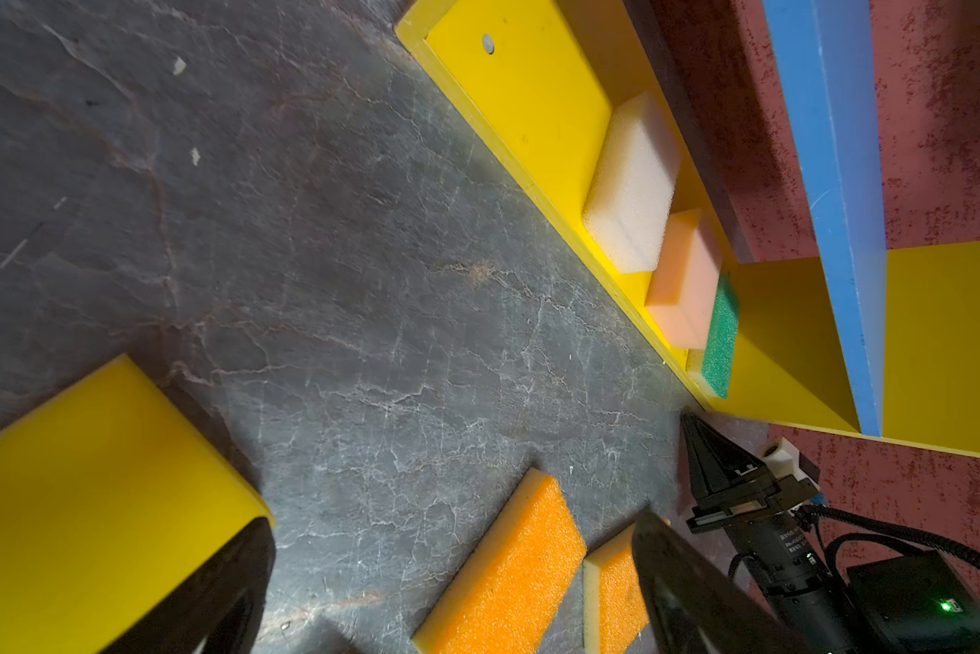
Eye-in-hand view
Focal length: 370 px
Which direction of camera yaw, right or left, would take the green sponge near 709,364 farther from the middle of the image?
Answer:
left
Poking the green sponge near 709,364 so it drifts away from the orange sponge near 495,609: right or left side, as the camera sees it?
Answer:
left
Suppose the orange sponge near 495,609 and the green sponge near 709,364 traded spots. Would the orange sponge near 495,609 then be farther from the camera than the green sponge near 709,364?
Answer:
yes
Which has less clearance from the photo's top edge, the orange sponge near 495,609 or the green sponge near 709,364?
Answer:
the green sponge
